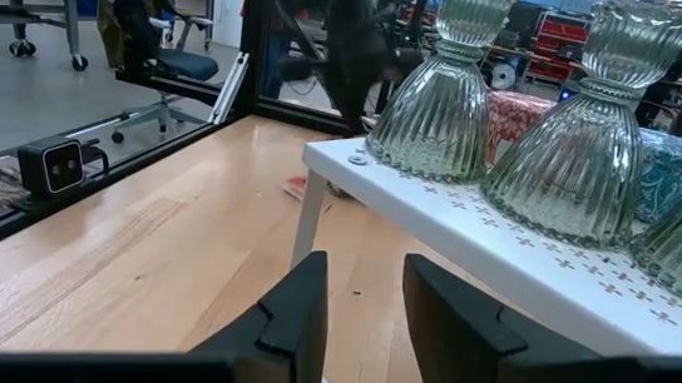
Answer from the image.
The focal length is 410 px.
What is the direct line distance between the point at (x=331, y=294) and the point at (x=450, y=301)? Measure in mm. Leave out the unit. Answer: 282
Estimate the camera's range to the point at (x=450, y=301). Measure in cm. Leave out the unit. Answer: 7.6
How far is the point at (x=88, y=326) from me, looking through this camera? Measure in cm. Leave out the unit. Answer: 26.6
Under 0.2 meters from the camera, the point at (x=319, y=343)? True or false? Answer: True.
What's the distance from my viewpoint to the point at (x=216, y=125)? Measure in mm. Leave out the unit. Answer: 679
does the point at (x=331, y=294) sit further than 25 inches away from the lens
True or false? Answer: False.
